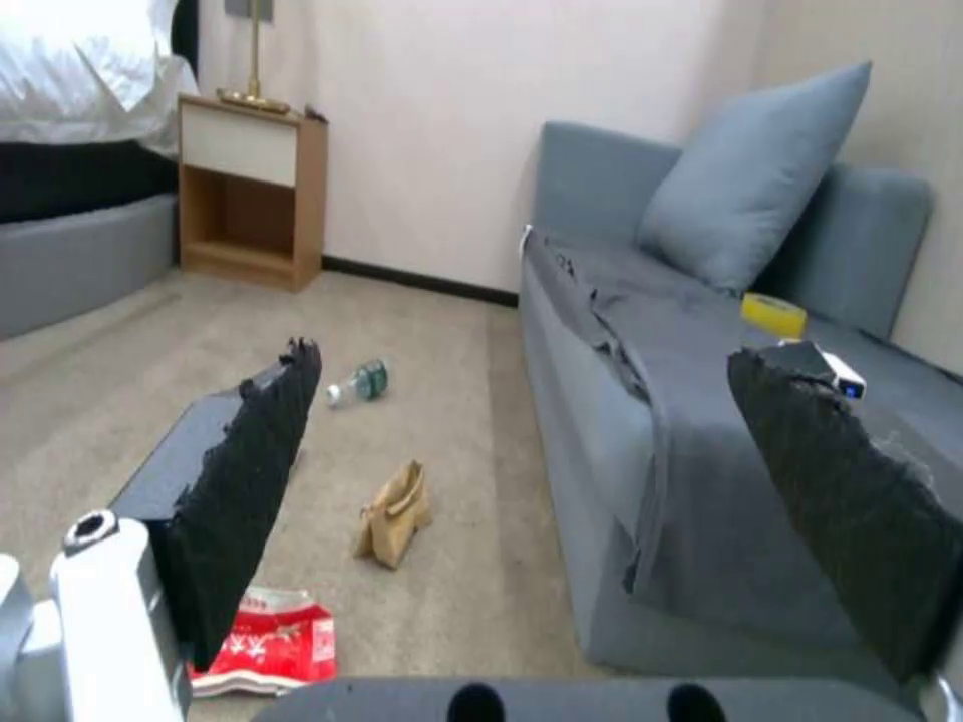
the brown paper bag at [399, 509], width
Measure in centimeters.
About 8.1 cm across.
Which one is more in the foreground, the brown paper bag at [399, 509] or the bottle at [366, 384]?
The nearer one is the brown paper bag.
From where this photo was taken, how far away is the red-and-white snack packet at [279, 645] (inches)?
Somewhere near 23.1 in.
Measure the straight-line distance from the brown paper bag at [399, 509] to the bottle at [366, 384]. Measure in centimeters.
41.6 cm or so.
